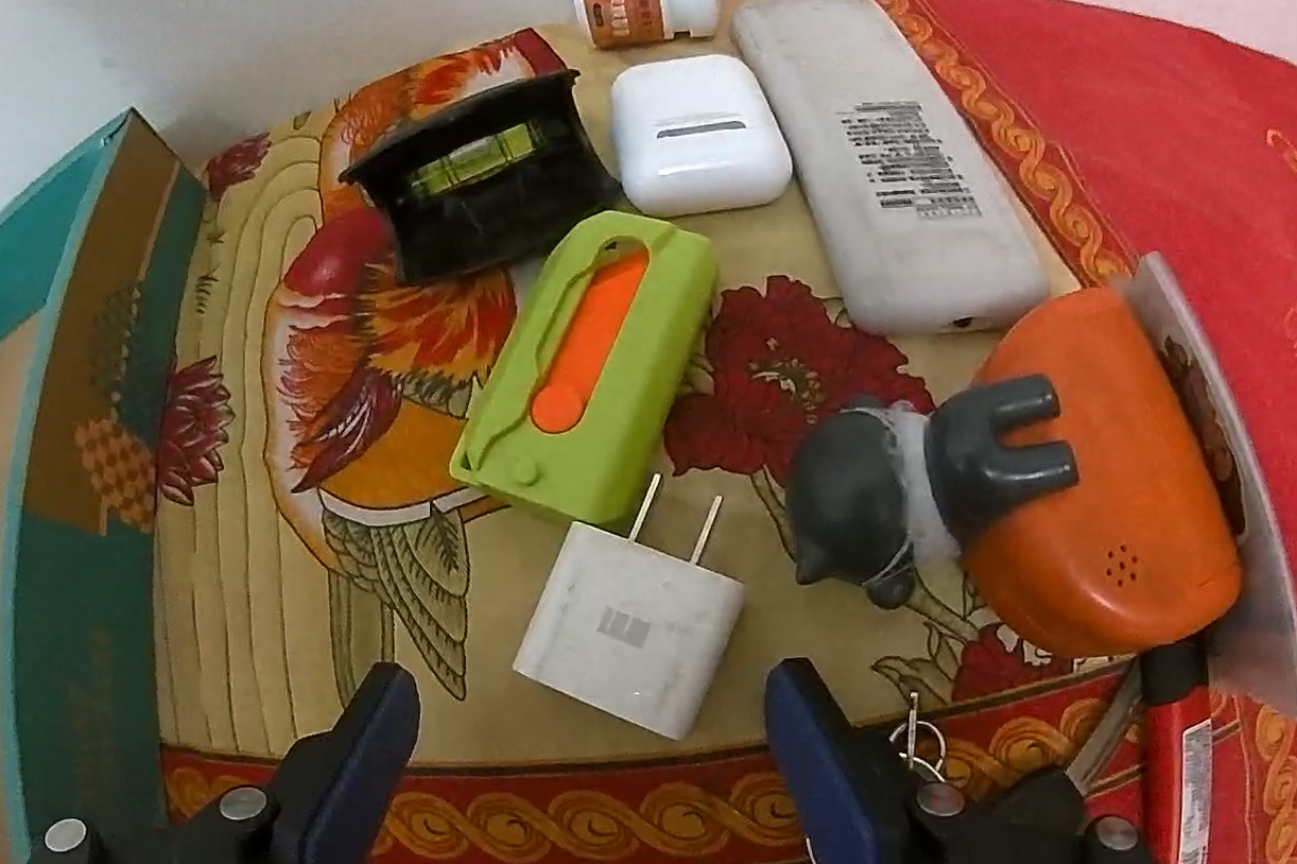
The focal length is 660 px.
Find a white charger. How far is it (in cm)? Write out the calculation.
Pixel: (629, 635)
Edge pixels: (556, 560), (731, 632)
Apparent size = sqrt((731 - 556)^2 + (632 - 560)^2) = 189 px
Actual size ≈ 3.5 cm
Distance from the camera = focal length * actual size / apparent size = 660 * 3.5 / 189 = 12.2 cm
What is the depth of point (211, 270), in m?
0.194
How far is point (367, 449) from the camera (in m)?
0.158
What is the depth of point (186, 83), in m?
0.180
